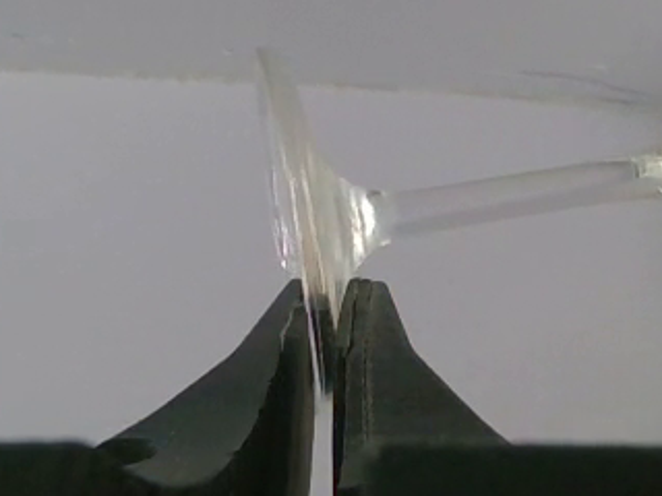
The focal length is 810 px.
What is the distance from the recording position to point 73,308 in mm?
429

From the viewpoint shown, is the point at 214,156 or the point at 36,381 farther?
the point at 214,156

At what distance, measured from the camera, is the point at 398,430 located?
8.0cm

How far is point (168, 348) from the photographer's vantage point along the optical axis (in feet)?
1.43

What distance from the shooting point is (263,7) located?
0.46 metres

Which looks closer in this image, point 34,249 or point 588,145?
point 34,249

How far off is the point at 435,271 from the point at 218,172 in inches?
5.73

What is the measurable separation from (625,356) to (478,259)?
11.5 centimetres

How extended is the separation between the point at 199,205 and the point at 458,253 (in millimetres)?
163

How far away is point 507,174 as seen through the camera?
549 millimetres

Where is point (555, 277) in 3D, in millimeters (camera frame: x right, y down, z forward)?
(147, 19, 527)

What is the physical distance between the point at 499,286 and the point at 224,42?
227 mm

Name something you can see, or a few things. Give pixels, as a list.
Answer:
- clear wine glass (512, 197)

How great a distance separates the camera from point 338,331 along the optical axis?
11.5cm

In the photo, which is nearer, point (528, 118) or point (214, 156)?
point (214, 156)

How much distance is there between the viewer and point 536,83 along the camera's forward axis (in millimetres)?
570

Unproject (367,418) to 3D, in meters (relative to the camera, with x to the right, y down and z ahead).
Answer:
(0.004, 0.017, 0.084)

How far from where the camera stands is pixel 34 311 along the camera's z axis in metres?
0.42
